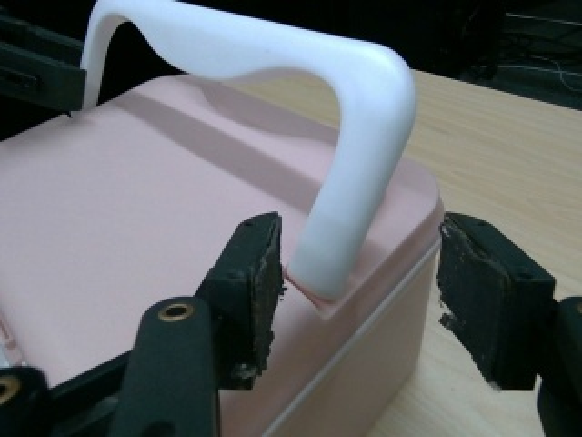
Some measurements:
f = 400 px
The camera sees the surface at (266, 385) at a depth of 11.4 centimeters.
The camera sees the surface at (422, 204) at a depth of 17.4 centimeters.
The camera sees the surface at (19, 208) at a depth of 19.5 centimeters.
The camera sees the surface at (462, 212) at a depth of 33.4 centimeters.
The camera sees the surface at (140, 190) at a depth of 19.5 centimeters.
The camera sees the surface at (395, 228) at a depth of 16.6 centimeters.
